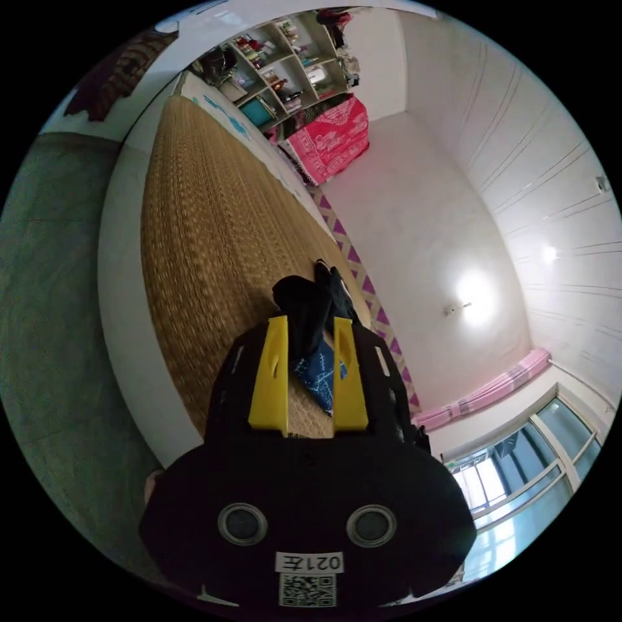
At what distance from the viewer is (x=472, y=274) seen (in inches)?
81.04

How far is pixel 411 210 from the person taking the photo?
2.19 metres

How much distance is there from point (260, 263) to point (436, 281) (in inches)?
109.08

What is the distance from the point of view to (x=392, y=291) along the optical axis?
100.85 inches

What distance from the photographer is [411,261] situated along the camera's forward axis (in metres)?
2.38

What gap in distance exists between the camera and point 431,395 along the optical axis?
2.50 m

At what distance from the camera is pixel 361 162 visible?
87.76 inches

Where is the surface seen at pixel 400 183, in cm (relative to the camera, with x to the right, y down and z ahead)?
(130.8, -200.8, 212.2)

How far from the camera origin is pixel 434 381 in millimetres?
2478

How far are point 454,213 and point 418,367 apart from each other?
244.1cm

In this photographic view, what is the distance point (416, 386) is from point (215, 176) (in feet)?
10.88

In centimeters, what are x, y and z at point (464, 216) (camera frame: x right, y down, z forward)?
(222.9, -148.0, 189.8)

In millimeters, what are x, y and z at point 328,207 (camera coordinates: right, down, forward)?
(231, -1735, 2603)

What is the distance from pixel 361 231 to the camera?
99.55 inches

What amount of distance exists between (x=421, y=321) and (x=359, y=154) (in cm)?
277.0

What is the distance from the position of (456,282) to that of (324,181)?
252.1cm

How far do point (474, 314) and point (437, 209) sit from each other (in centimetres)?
167.3

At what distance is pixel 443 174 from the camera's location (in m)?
1.83
